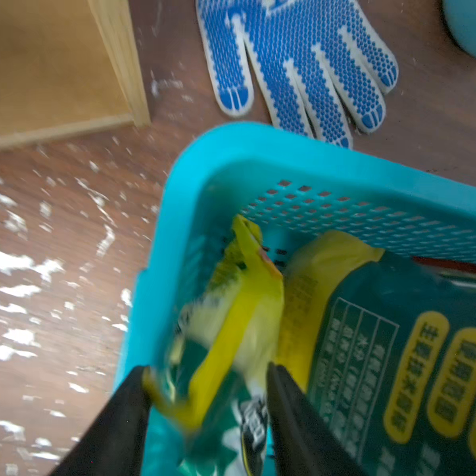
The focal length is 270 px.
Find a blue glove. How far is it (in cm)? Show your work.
Position in the image: (313, 47)
Edge pixels: (210, 73), (398, 73)
Size in pixels = 398 - 210 = 188 px
Real size: about 15.8 cm
Depth = focal length * real size / size in pixels = 270 * 15.8 / 188 = 22.7 cm
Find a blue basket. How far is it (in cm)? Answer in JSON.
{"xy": [305, 187], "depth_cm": 12.7}
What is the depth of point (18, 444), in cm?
19.8
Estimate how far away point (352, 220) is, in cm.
16.0
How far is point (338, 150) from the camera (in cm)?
11.2
